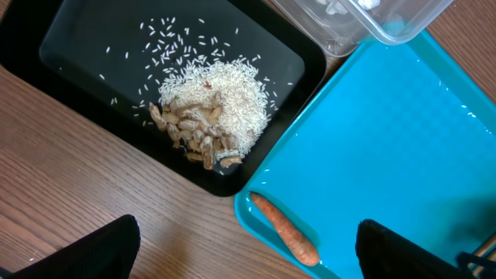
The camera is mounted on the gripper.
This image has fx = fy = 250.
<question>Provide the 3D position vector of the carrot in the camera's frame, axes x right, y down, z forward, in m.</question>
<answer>(0.066, 0.132, 0.306)</answer>
